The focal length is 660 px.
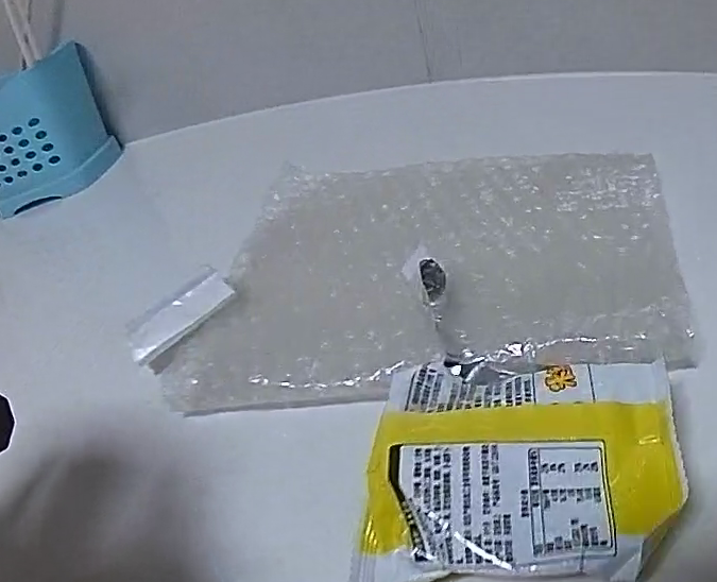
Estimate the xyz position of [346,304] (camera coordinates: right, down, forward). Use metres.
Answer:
(-0.005, 0.006, 0.304)

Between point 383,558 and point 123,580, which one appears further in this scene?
point 123,580

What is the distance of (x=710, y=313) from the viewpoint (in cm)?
23.5

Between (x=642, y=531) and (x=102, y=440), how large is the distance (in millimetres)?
244

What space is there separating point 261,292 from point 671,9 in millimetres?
328

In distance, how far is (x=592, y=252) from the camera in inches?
11.11

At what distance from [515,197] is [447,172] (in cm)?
5.0

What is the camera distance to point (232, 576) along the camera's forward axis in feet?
0.694

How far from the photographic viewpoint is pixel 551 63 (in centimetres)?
45.2

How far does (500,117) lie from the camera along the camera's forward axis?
0.419 meters

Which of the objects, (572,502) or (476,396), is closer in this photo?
(572,502)

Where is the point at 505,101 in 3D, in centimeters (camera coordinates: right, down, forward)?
(9.5, -13.5, 43.8)

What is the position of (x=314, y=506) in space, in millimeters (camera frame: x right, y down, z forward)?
(-17, 75, 224)

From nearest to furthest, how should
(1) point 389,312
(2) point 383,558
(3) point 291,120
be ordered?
(2) point 383,558 < (1) point 389,312 < (3) point 291,120

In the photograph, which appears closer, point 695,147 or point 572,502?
point 572,502

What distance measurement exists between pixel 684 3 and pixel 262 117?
0.343 meters

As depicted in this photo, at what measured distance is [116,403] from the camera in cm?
31.1

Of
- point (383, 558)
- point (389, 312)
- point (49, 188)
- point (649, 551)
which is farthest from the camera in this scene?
point (49, 188)

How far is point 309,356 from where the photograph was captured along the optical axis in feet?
0.929

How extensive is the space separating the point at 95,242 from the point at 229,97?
0.583ft

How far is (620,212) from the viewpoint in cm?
29.9

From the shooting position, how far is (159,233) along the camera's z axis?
1.442 ft

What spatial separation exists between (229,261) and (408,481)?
22.3 cm
